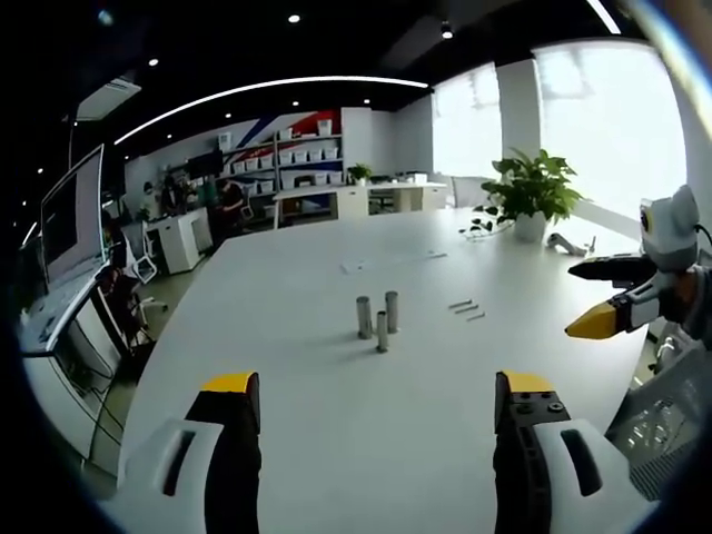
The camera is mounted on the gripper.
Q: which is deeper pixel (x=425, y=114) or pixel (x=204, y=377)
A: pixel (x=425, y=114)
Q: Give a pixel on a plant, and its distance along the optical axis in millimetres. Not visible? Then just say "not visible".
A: (x=534, y=184), 639 mm
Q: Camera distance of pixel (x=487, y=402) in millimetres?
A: 223 mm
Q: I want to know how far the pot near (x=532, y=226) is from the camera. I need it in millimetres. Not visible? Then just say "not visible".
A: 723 mm
